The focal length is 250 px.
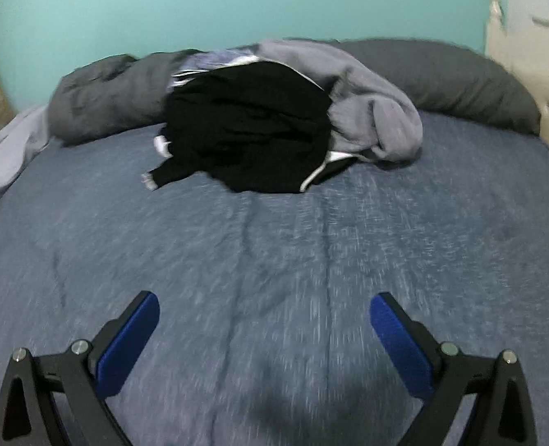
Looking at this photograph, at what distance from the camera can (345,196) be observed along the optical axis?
402 mm

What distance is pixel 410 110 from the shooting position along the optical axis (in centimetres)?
42.8

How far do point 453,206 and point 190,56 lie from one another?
32.98 inches

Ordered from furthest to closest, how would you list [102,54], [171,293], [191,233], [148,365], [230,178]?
[102,54] → [230,178] → [191,233] → [171,293] → [148,365]

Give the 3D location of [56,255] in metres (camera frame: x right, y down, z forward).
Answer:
(-0.417, 0.064, 0.345)

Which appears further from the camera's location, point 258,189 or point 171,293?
point 258,189

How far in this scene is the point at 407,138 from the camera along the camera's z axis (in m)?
0.403

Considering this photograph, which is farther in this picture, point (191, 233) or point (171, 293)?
point (191, 233)

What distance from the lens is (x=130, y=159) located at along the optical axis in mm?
539

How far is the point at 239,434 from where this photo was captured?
0.186 metres

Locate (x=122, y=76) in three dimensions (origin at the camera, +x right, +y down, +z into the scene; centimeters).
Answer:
(-47.8, -46.6, 59.1)

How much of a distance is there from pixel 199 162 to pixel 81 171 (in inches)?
15.72

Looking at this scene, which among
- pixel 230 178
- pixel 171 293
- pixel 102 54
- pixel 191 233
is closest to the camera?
pixel 171 293

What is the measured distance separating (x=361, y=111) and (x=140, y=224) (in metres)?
0.441

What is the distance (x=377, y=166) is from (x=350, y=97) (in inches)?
5.98

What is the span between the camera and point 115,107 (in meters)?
0.582

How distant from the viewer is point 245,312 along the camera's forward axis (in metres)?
0.280

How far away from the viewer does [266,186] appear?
1.361 feet

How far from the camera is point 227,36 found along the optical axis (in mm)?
770

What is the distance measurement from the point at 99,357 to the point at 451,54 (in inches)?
37.41

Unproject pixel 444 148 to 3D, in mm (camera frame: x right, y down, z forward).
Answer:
(402, -173, 478)

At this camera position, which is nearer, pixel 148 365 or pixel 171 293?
pixel 148 365

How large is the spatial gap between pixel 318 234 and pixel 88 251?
1.267 feet
